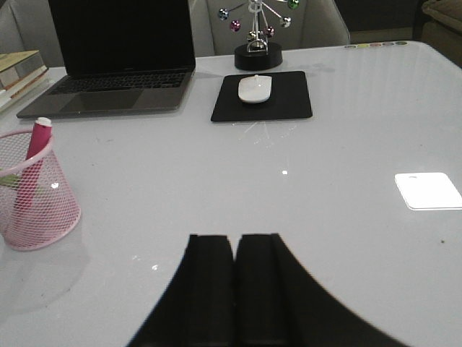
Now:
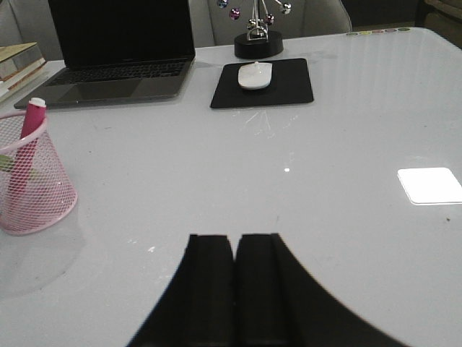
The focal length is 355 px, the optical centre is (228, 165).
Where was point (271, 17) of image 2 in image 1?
[270, 30]
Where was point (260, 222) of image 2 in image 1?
hidden
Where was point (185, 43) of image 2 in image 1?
[186, 54]
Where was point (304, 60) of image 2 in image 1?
[303, 73]
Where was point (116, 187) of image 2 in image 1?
[119, 202]
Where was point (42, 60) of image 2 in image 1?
[44, 67]
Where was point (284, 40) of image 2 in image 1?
[283, 52]
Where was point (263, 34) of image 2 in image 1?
[263, 46]
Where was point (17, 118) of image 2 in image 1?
[23, 135]
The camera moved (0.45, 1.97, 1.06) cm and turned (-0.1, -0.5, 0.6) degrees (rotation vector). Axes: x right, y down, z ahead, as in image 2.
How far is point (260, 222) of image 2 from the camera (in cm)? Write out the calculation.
Same point in image 1: hidden, so can't triangulate
Estimated depth ≈ 34.7 cm
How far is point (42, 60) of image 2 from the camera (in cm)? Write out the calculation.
Same point in image 1: (44, 67)
Lens distortion: small
Corrected for the turn = (44, 67) rotated by (0.1, 0.5, -0.6) degrees = (47, 69)
Disparity in y = 69 − 60 = 9 px, too small to triangulate
Estimated depth ≈ 82.1 cm
